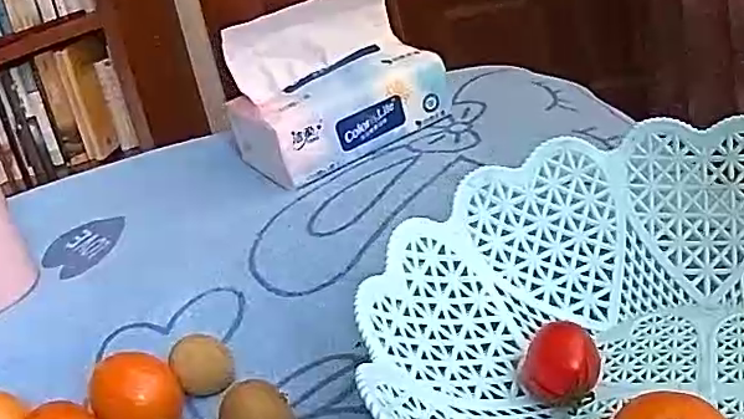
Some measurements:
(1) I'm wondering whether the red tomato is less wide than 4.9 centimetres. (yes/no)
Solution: yes
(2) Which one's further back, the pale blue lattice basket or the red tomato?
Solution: That's the pale blue lattice basket.
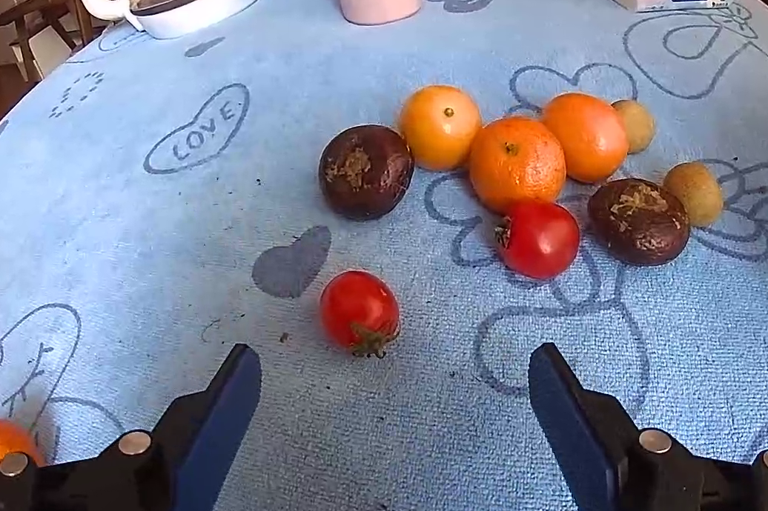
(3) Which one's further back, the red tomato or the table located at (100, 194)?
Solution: That's the table.
